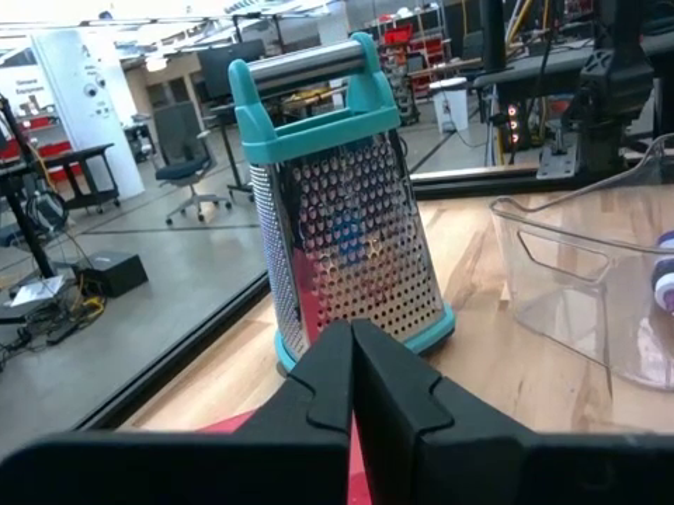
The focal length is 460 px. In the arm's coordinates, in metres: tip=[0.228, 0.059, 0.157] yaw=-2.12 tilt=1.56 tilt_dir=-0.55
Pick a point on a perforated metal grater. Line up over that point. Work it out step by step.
Perforated metal grater: pixel (348, 258)
Spot straight below the gripper: below the image
Error right in the image ≈ 0.003 m
Error up in the image ≈ 0.216 m
Image right, in the arm's axes = (cos(yaw), sin(yaw)) = (cos(-2.12), sin(-2.12)) = (-0.522, -0.853)
Image up, in the arm's axes = (-sin(yaw), cos(yaw)) = (0.853, -0.522)
Move = error right · image right + error up · image up = 0.003 · (-0.522, -0.853) + 0.216 · (0.853, -0.522) = (0.183, -0.115) m
Target = tip + move = (0.228, 0.059) + (0.183, -0.115) = (0.411, -0.056) m
Distance to move = √(0.183² + (-0.115)²) = 0.216 m
Lined up before moving (within 0.02 m)? 0.216 ≥ 0.02, so no
